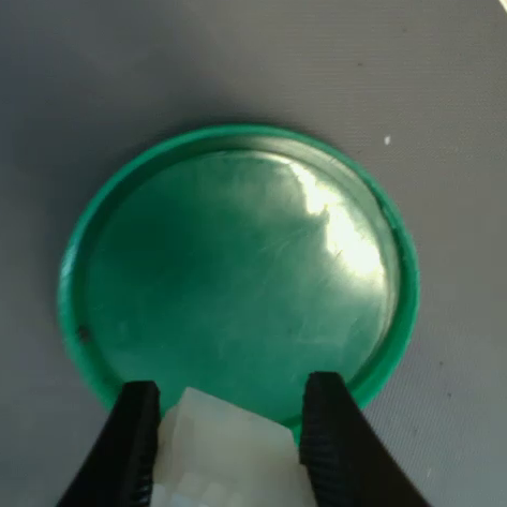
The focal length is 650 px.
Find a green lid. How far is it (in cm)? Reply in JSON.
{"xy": [237, 273], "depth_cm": 15.9}
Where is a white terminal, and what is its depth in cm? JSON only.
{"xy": [226, 457], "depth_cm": 10.4}
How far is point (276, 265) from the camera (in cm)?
15.9
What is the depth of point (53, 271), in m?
0.16
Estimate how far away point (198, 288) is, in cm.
16.0
